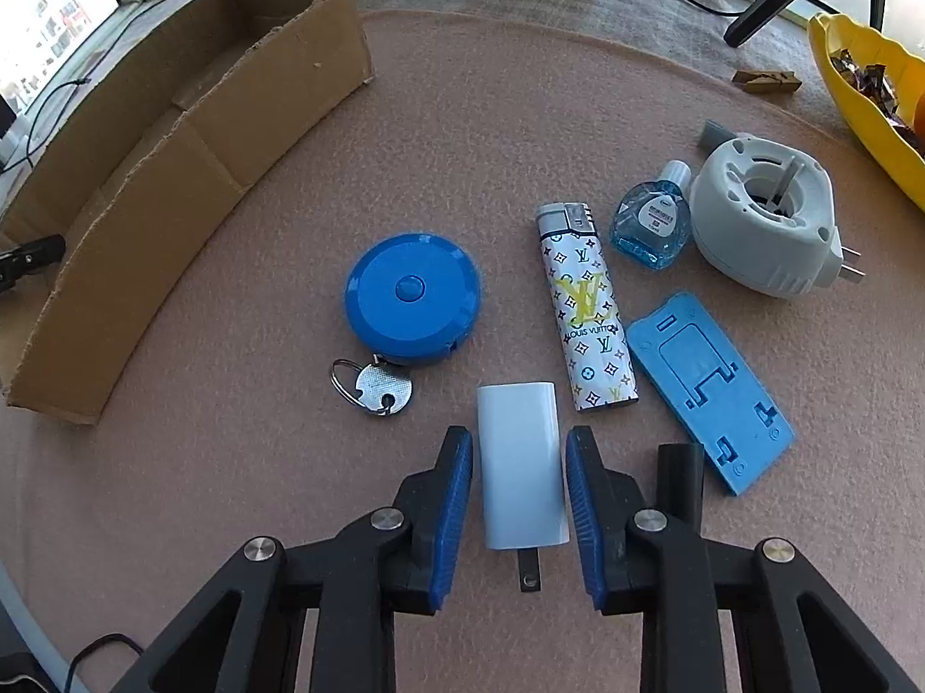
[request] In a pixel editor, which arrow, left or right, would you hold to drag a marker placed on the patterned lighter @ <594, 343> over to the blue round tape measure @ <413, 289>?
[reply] left
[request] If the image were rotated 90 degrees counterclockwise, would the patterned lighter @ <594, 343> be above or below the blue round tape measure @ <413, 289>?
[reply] above
